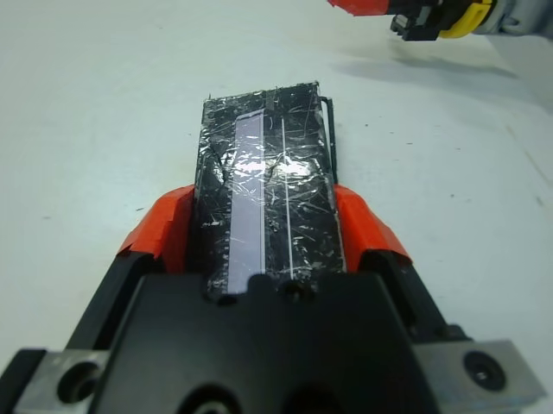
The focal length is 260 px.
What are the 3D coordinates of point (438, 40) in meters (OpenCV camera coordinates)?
(0.186, -0.187, 0.268)

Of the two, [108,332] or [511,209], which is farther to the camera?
[511,209]

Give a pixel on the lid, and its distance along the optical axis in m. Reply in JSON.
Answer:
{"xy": [263, 194], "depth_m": 0.109}

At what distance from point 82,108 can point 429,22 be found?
28.2 cm

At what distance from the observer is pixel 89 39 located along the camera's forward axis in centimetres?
21.4

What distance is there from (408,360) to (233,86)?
19.9 cm

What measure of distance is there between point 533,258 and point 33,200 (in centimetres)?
26.4

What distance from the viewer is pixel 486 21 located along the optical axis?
21.5cm

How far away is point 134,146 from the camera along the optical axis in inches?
6.13

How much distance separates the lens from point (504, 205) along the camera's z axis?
154 mm

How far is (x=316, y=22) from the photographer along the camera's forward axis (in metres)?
0.262

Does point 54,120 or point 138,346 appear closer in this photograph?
point 138,346

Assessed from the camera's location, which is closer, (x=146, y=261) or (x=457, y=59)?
(x=146, y=261)

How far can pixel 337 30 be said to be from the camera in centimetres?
25.7

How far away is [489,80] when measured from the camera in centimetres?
23.2

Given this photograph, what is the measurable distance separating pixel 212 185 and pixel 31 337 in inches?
3.66

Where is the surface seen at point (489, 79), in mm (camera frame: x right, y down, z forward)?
(210, -127, 233)

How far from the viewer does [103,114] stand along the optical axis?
0.168 metres
